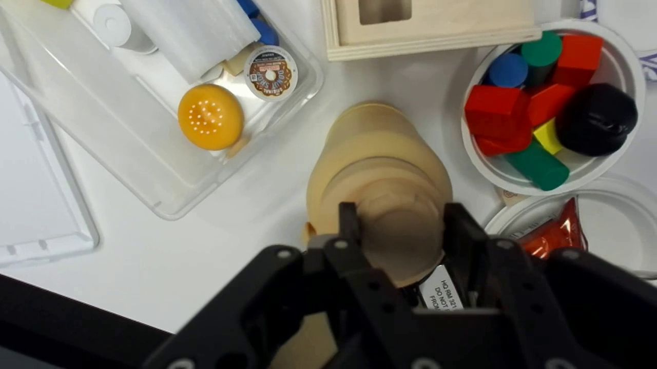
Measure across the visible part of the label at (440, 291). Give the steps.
Real size ≈ 3.8 cm
Edges: (424, 300), (454, 285)
Size in pixels = √((454 − 424)² + (300 − 285)²) = 34 px
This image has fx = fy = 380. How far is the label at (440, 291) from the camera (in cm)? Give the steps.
Distance = focal length × real size / size in pixels = 380 × 3.8 / 34 = 42.5 cm
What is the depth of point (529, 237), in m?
0.390
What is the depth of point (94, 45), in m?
0.411
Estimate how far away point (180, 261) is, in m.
0.494
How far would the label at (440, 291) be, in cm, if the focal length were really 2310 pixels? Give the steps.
Distance = focal length × real size / size in pixels = 2310 × 3.8 / 34 = 258.2 cm
